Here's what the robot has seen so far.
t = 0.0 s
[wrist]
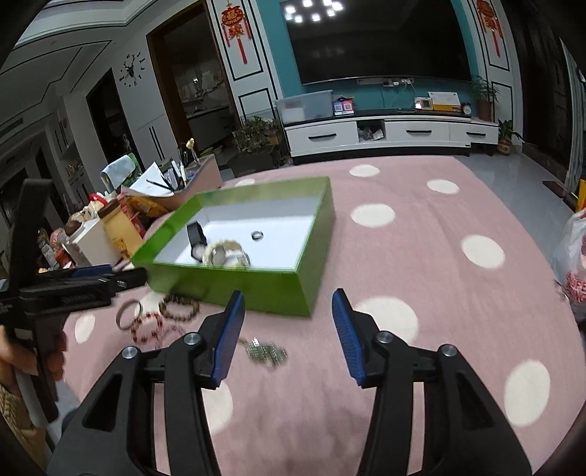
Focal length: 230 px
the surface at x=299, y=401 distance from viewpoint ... 159 mm
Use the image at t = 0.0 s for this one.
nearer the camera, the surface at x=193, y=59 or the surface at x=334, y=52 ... The surface at x=334, y=52
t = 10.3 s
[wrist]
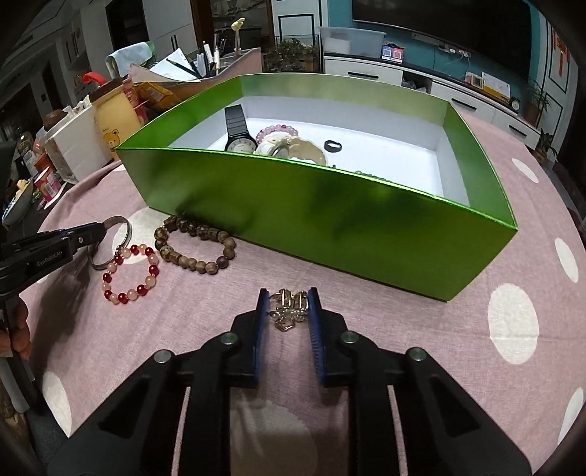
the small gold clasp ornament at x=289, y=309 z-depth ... 117 mm
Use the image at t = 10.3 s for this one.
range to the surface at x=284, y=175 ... 97 mm
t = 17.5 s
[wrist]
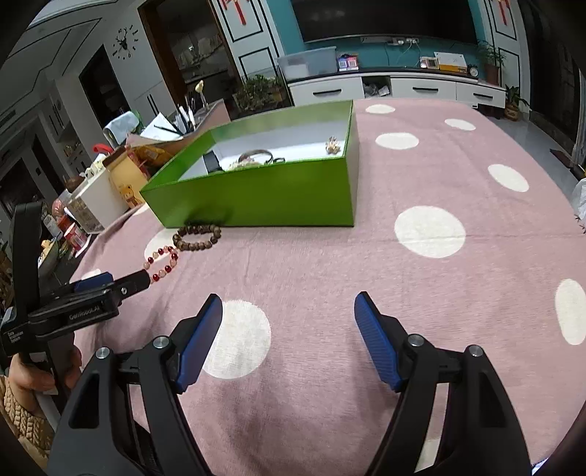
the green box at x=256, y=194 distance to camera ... 212 mm
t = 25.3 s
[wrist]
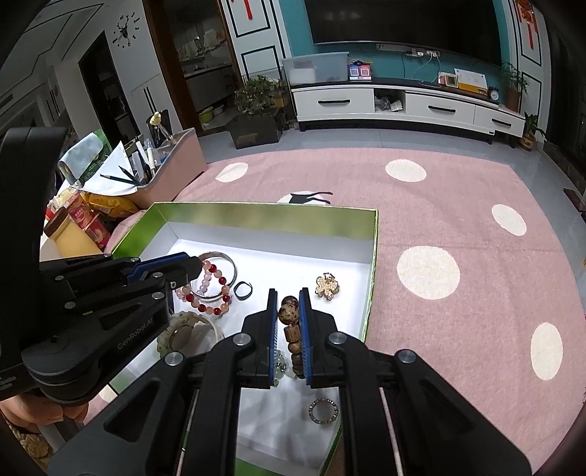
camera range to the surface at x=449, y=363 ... 134 mm
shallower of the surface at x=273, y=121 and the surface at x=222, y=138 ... The surface at x=273, y=121
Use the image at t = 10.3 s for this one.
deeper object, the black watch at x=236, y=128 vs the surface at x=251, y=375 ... The black watch at x=236, y=128
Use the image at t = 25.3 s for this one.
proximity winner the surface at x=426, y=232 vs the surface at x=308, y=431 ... The surface at x=308, y=431
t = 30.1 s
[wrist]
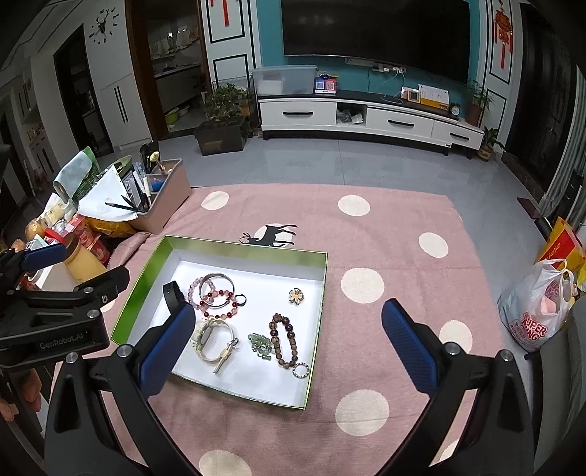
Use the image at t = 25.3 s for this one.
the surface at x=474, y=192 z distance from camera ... 265 mm
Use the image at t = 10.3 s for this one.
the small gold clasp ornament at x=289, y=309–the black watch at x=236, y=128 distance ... 168 mm
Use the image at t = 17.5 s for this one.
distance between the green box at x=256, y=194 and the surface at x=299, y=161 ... 58 mm
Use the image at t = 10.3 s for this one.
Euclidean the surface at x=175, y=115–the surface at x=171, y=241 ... 134 mm
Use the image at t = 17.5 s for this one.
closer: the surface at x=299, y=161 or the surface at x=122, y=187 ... The surface at x=299, y=161
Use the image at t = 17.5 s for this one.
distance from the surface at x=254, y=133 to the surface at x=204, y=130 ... 216 mm
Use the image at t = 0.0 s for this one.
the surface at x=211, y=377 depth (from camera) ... 61 mm
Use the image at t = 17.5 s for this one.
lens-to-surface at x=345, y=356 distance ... 133 mm
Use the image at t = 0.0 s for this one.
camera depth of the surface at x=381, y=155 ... 1763 mm
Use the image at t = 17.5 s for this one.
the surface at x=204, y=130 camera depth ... 500 mm
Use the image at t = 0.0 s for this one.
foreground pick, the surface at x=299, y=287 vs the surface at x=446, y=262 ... The surface at x=299, y=287
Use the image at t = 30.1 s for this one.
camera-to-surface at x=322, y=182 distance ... 1349 mm
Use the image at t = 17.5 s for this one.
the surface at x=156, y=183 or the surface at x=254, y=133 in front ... The surface at x=156, y=183
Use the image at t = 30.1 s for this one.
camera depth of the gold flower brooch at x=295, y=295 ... 330 mm
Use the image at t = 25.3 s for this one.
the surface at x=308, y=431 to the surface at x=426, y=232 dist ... 243 mm
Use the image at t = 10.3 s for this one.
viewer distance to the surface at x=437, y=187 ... 184 mm
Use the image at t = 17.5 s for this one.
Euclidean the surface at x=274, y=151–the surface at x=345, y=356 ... 348 mm
